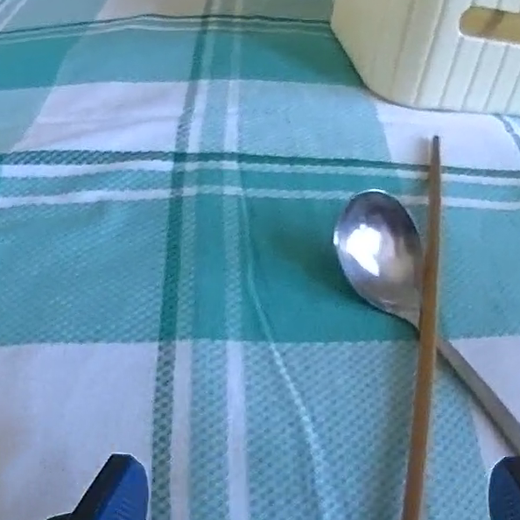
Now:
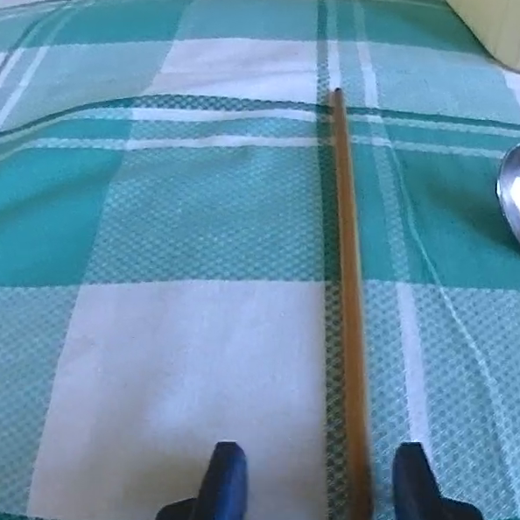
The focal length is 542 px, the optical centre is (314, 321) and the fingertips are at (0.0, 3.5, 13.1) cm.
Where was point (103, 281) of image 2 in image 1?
out of view
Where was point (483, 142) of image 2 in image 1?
[340, 183]
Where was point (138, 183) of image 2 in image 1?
[1, 244]
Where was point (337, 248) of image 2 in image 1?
[174, 307]
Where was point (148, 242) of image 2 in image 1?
[5, 306]
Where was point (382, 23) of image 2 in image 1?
[259, 57]
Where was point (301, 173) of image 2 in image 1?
[150, 228]
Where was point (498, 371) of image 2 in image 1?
[322, 427]
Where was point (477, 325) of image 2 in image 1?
[306, 380]
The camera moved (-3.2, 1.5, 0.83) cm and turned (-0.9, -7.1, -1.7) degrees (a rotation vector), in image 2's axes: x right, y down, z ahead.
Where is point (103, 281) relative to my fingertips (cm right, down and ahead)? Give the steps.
In image 1: out of view, so can't triangulate
Estimated depth ≈ 16.1 cm
Right of the camera ≈ -6.6 cm
Down from the camera ≈ -1.2 cm
From the fingertips = (right, down, depth) - fingertips = (-6.6, -1.2, 16.1) - (0.0, 3.5, 13.1) = (-6.6, -4.7, 3.0) cm
Would the fingertips close on that exact spot? no
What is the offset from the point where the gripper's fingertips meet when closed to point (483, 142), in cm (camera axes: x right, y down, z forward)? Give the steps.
In image 1: (340, 183)
Lens distortion: too large to triangulate
Estimated depth ≈ 21.6 cm
Right of the camera ≈ 7.3 cm
Down from the camera ≈ -7.7 cm
From the fingertips = (right, down, depth) - fingertips = (7.3, -7.7, 21.6) - (0.0, 3.5, 13.1) = (7.3, -11.2, 8.5) cm
Would the fingertips close on that exact spot? no
